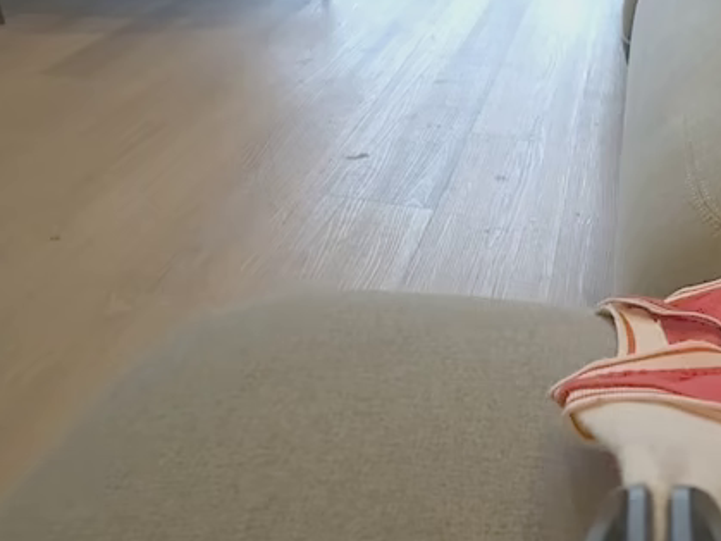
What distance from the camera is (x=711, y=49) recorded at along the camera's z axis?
0.840 m

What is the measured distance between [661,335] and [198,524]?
0.633ft

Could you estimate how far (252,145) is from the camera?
1.518m

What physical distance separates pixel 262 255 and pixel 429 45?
0.959 m

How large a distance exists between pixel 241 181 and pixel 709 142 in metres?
0.868

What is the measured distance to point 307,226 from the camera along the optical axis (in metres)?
1.282

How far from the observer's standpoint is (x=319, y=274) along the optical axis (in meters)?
1.154

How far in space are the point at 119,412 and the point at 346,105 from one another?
135.9 centimetres

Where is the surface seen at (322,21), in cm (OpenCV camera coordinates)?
(-6.1, -53.5, 210.7)

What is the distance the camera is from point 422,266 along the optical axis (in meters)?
1.170

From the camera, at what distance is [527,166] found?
1458 mm

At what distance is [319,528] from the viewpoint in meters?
0.278

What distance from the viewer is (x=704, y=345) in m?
0.323

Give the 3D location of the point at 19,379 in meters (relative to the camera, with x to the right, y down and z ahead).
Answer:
(-0.335, 0.119, 1.008)

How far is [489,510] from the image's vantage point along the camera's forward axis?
0.272 m

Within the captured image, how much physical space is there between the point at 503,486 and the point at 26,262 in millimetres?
1021

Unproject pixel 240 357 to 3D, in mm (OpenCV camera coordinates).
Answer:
(-47, 37, 381)

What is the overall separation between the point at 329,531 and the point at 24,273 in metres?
0.985

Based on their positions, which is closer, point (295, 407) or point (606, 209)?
point (295, 407)
